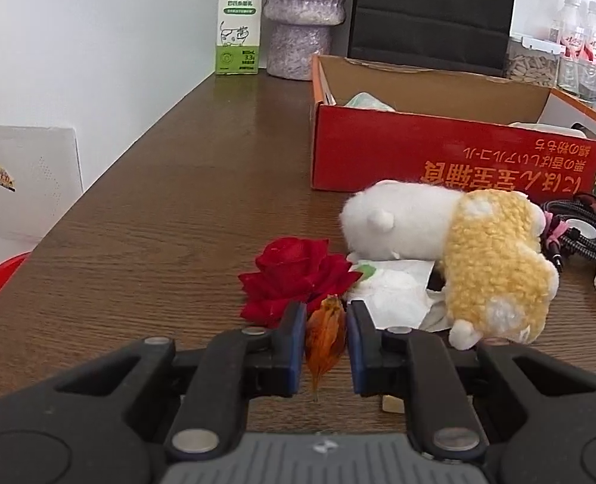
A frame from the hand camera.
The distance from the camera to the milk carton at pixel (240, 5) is 64.9 centimetres.
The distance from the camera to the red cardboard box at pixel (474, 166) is 34.1 centimetres.
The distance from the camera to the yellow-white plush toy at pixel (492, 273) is 19.9 centimetres.
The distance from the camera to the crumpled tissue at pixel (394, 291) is 21.8 centimetres.
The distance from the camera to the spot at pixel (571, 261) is 29.2 centimetres.
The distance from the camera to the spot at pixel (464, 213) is 23.6 centimetres.
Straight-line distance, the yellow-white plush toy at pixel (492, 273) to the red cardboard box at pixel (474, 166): 17.0 centimetres.
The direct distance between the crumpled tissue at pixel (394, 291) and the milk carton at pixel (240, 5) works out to 61.0 centimetres.
